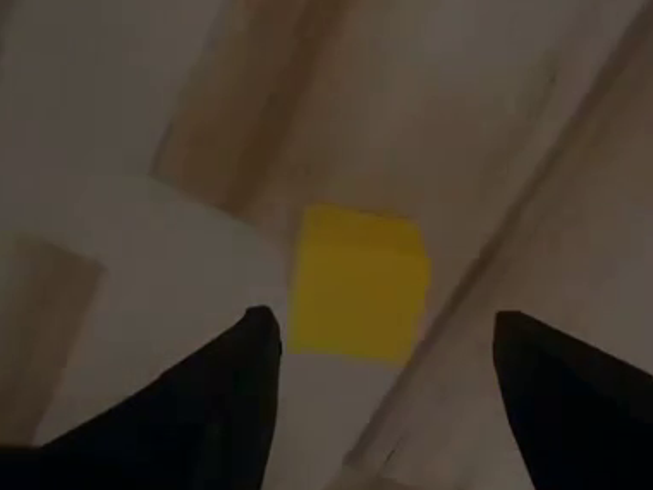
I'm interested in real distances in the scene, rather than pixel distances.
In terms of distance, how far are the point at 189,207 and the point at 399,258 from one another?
2.41 inches

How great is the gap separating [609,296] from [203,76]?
134 mm

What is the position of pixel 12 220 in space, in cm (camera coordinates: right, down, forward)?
(-8.5, -0.7, 15.2)

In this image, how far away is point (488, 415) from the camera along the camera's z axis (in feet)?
0.593

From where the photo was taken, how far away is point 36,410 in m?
0.173

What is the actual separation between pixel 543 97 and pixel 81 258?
13.4cm

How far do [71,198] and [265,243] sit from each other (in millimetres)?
53

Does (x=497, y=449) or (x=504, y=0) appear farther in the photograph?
(x=497, y=449)

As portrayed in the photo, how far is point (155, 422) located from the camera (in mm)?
63

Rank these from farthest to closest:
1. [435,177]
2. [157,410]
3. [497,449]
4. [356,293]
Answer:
[497,449] → [435,177] → [356,293] → [157,410]

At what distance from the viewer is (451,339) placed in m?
0.170

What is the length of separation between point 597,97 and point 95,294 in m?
0.149

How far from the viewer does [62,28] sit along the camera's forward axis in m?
0.136

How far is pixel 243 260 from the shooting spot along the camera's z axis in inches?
6.24

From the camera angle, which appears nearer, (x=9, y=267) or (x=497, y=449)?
(x=9, y=267)

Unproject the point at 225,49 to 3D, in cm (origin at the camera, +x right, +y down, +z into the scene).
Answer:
(-2.5, -4.9, 13.9)

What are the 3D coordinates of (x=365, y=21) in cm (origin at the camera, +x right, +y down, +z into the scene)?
(1.0, -5.6, 13.7)

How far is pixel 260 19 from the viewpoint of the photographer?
13.7cm

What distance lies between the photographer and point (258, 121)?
0.145m

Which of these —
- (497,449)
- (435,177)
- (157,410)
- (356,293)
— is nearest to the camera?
(157,410)

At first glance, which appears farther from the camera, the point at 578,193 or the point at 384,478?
the point at 384,478

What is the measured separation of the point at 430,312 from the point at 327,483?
0.072 meters

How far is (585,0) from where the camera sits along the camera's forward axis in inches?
5.40
